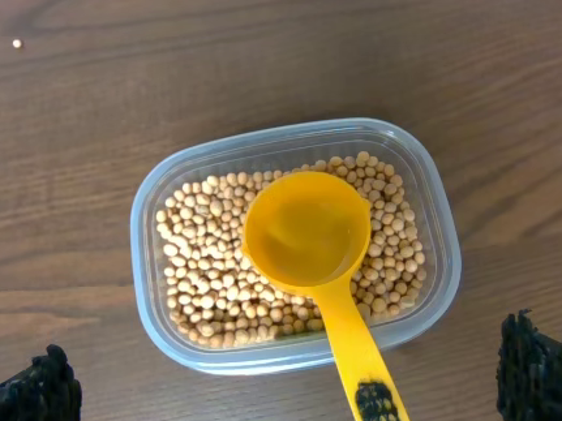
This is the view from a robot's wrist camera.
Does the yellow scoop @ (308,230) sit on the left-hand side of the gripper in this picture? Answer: no
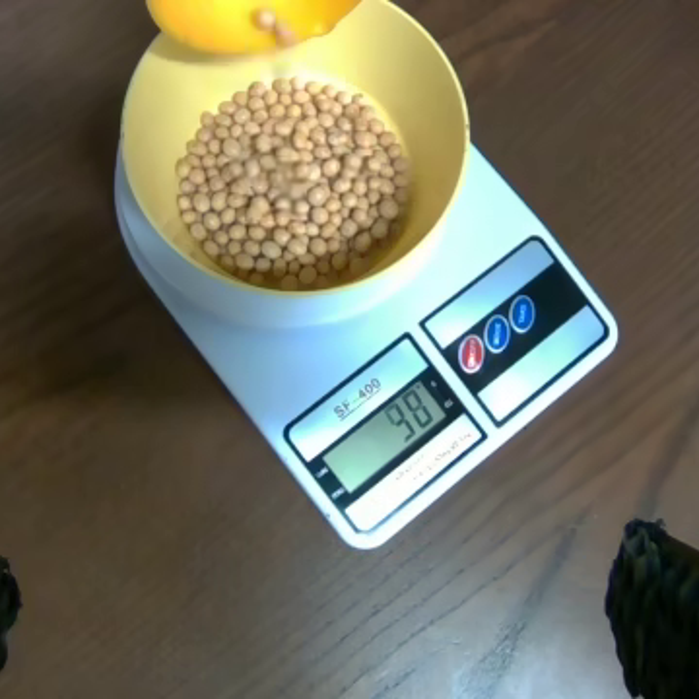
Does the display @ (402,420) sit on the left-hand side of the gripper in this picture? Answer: no
